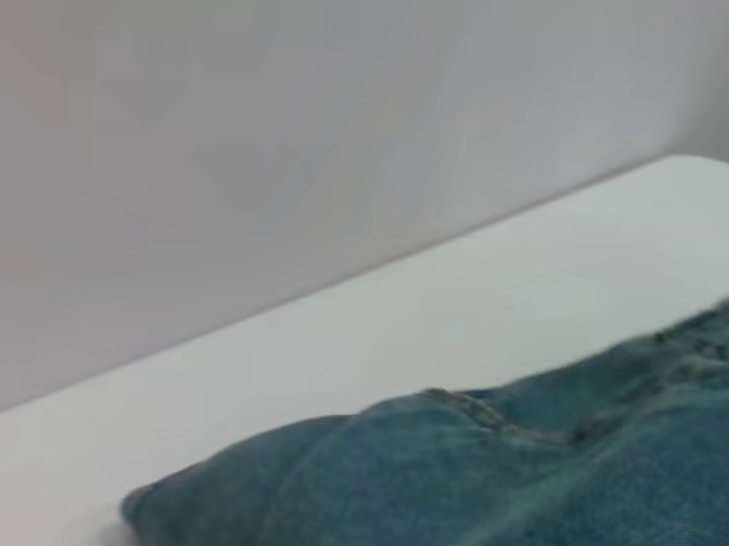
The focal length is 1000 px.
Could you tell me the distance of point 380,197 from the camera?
47.1 centimetres

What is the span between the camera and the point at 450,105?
0.482 metres

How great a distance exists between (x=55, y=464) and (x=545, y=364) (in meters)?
0.202

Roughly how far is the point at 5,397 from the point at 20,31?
140mm

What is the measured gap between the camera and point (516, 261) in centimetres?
51.0

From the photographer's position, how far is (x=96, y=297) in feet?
1.257

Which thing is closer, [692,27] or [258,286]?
[258,286]

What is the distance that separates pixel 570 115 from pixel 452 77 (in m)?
0.122

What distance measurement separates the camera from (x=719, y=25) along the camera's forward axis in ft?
2.185

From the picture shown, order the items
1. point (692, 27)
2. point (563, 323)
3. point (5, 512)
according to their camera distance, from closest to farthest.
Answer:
point (5, 512)
point (563, 323)
point (692, 27)

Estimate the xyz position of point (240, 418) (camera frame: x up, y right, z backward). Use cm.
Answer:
(-5.5, -4.7, -37.5)

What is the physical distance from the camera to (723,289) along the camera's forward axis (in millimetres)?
507

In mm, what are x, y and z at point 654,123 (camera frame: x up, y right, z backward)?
(96, 185, -653)

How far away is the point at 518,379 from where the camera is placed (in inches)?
16.21

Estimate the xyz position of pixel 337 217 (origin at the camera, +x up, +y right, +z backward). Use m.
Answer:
(0.025, -0.012, -0.454)

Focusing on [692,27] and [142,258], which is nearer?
[142,258]

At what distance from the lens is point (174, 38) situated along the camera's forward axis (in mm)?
351

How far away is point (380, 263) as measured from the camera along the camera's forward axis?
1.606ft

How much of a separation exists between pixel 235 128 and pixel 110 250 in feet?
0.219

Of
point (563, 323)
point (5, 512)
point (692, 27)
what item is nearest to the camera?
point (5, 512)

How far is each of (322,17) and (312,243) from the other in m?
0.101

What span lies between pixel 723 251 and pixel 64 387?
0.354 meters
